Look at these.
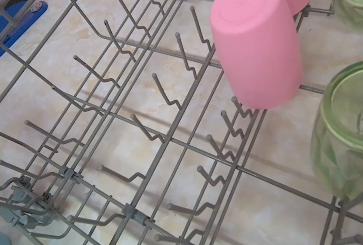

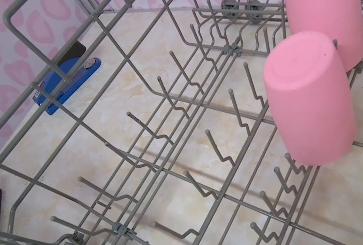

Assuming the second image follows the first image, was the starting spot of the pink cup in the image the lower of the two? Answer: no
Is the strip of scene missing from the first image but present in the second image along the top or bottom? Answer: top
